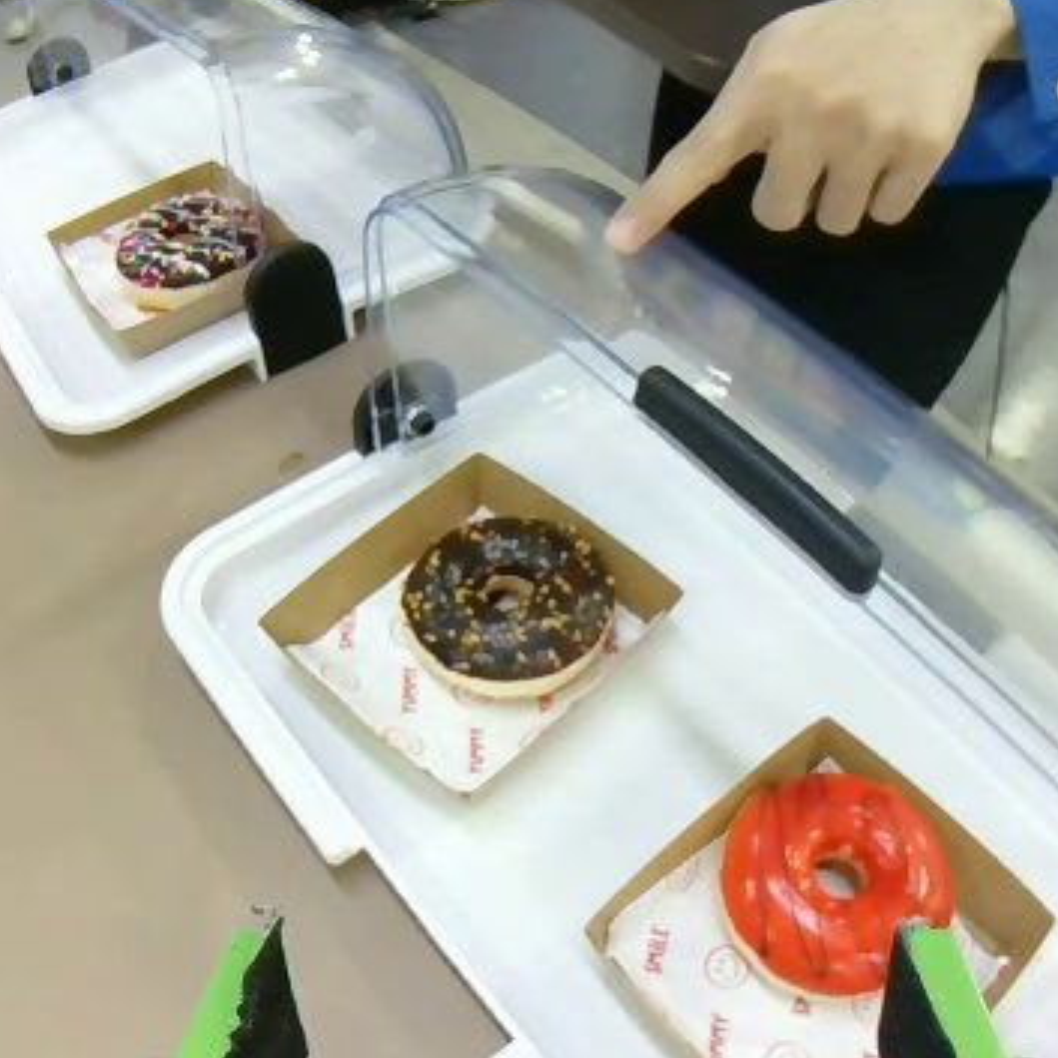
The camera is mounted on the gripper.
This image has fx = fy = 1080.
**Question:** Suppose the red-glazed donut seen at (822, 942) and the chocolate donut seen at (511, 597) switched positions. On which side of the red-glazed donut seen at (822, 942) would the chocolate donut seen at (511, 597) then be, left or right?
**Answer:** right

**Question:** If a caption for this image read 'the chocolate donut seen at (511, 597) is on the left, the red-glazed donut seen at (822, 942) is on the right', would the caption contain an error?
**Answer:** no

